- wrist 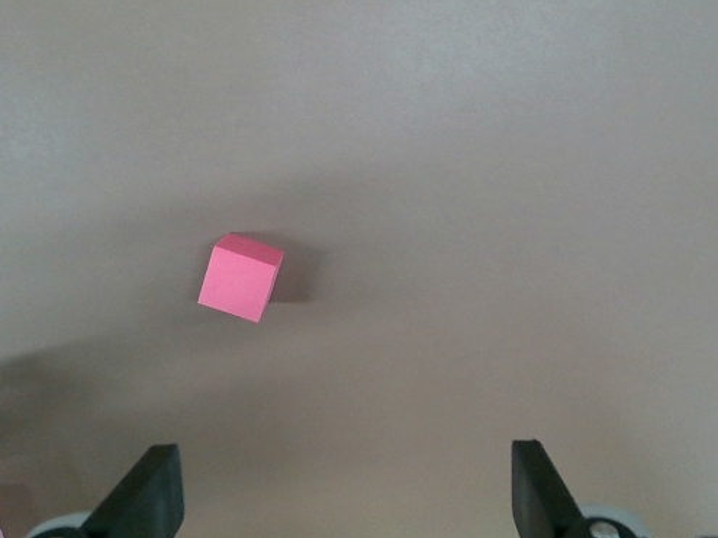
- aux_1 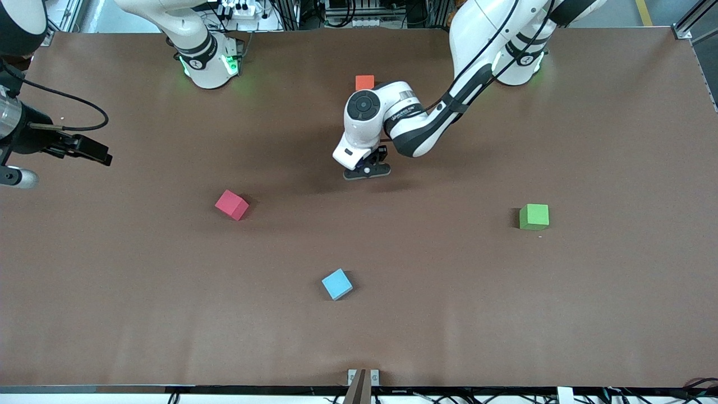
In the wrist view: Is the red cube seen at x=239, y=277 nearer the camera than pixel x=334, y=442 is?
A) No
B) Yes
B
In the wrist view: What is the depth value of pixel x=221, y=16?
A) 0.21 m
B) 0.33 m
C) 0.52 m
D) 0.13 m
C
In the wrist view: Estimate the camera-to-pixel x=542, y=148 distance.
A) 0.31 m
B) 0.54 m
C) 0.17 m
B
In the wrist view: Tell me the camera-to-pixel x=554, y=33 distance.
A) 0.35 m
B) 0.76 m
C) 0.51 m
C
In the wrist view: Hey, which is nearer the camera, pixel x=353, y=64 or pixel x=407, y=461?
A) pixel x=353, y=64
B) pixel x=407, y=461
A
